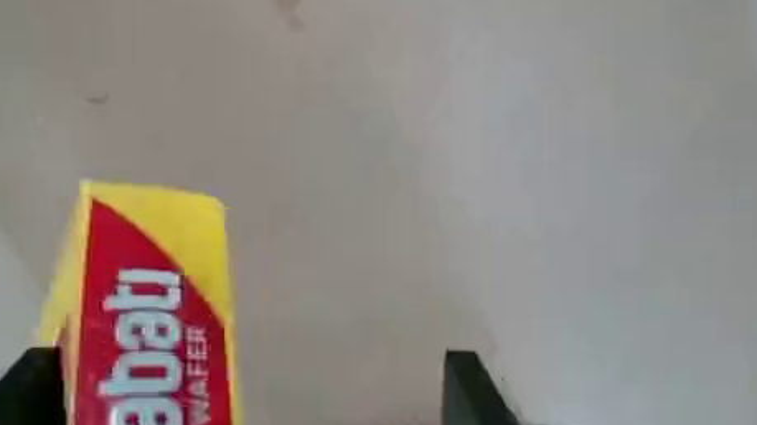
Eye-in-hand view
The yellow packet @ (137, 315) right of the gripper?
No
